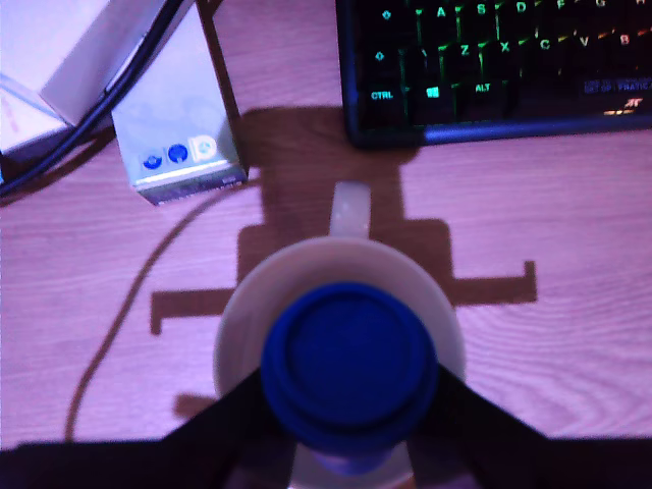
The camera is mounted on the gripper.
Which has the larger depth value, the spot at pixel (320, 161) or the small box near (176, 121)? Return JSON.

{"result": "spot at pixel (320, 161)"}

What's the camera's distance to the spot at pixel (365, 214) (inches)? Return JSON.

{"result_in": 6.7}

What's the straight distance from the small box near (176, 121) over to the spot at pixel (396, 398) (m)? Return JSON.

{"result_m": 0.178}

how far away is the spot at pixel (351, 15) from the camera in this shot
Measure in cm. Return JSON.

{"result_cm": 22.7}

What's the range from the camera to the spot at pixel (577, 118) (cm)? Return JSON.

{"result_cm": 22.8}

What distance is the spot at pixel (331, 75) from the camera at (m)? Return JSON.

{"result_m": 0.250}

